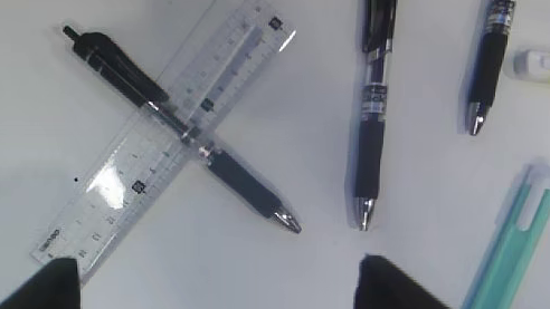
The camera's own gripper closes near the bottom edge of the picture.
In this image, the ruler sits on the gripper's left.
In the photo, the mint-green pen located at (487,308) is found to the right of the gripper.
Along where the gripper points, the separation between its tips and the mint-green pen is 12.5 centimeters.
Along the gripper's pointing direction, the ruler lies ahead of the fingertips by 14.1 centimeters.
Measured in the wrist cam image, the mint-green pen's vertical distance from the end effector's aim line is 9.6 centimeters down.
